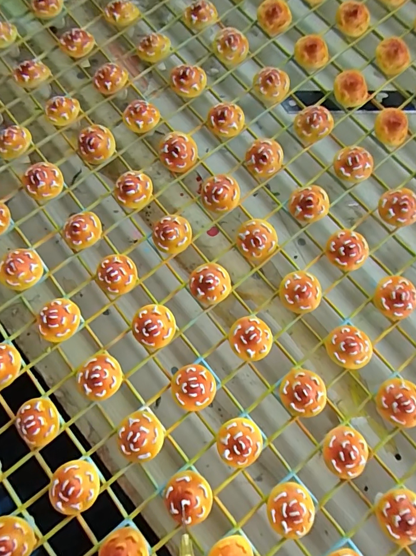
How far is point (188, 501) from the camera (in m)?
0.139
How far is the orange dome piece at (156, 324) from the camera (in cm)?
16.2
